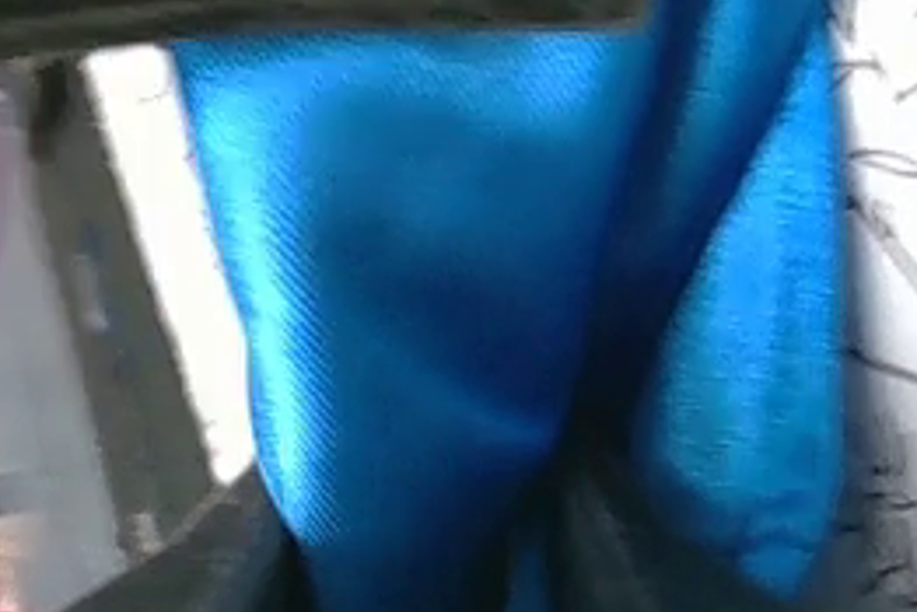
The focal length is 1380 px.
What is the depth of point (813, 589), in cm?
12.3
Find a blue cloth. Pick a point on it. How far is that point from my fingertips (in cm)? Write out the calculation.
Where the fingertips would meet: at (436, 458), depth ≈ 14.9 cm
Blue cloth: at (491, 232), depth ≈ 11.4 cm
Ahead = object depth - fingertip depth = 11.4 - 14.9 = -3.5 cm
Right of the fingertips ≈ 0.5 cm
Down from the fingertips ≈ -2.3 cm
Total distance = sqrt(ahead^2 + right^2 + down^2) = sqrt((-3.5)^2 + 0.5^2 + (-2.3)^2) = 4.2 cm
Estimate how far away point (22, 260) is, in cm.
54.7
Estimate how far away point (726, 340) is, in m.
0.117
